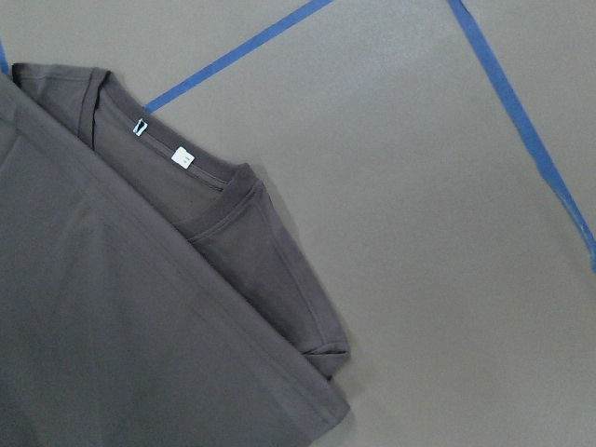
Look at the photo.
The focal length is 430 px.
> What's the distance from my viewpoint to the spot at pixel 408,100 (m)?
I'd estimate 0.308 m.
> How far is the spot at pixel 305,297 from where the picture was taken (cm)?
I'd estimate 32.0 cm.
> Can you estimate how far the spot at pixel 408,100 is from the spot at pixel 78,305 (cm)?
32.5 cm
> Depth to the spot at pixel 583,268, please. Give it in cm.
Somewhere near 26.7 cm.
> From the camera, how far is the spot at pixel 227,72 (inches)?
Its depth is about 14.0 in.
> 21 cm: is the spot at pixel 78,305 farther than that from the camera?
yes
